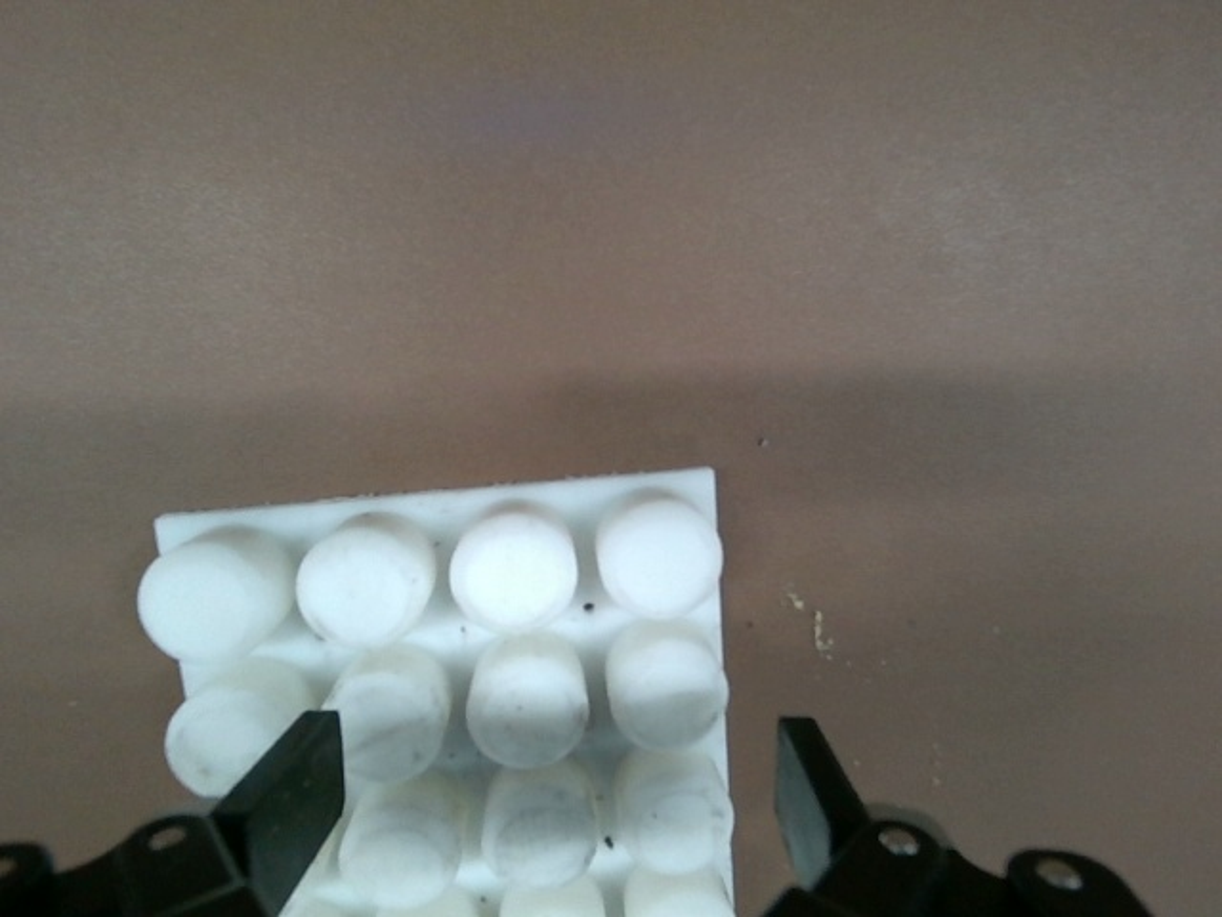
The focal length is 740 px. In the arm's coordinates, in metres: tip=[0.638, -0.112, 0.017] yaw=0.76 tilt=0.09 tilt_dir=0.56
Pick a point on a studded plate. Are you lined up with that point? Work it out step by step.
Studded plate: at (459, 631)
Spot straight below the gripper: (566, 726)
Offset right in the picture: about -0.025 m
Offset up in the picture: about 0.018 m
Picture right, in the arm's axes = (cos(yaw), sin(yaw)) = (cos(0.76), sin(0.76)) = (0.725, 0.689)
Picture up, in the arm's axes = (-sin(yaw), cos(yaw)) = (-0.689, 0.725)
Move = offset right * picture right + offset up * picture up = -0.025 * (0.725, 0.689) + 0.018 * (-0.689, 0.725) = (-0.031, -0.004) m
New position = tip + move = (0.638, -0.112) + (-0.031, -0.004) = (0.607, -0.116) m
Distance to move = sqrt((-0.031)^2 + (-0.004)^2) = 0.031 m
Lined up (within 0.02 m)? 0.031 >= 0.02, so no
